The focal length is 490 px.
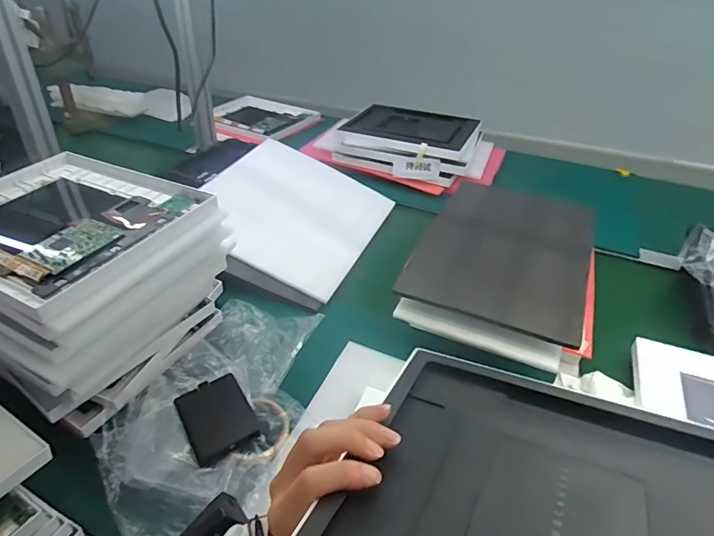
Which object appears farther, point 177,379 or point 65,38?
point 65,38

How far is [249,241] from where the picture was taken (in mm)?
752

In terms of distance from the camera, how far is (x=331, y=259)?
0.904m

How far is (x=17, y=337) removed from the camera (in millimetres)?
561

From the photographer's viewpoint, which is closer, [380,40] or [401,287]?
[401,287]

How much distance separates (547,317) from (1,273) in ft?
2.124

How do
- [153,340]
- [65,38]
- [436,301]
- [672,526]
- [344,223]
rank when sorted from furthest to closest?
[65,38]
[344,223]
[436,301]
[153,340]
[672,526]

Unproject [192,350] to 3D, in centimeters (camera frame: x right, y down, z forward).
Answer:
(-24.2, 12.1, 69.9)

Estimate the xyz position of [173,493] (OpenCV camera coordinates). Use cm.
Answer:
(-20.5, 25.2, 52.9)

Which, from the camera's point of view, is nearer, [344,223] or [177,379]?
[177,379]

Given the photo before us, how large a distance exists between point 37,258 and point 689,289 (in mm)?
1005

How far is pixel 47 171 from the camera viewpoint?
27.30 inches

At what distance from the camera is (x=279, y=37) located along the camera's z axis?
1845 millimetres

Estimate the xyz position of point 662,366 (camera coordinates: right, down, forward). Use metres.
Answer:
(0.413, 0.133, 0.687)

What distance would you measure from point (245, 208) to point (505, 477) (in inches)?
25.91

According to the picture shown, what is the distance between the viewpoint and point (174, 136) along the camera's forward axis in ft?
5.168

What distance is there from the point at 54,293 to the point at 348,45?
6.697 feet

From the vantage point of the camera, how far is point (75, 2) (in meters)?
1.276

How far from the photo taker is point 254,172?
1.025 meters

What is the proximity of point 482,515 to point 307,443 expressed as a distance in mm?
107

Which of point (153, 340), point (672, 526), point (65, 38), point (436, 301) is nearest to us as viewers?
point (672, 526)

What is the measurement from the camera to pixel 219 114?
149.1 cm

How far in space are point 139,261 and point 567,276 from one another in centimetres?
57.5
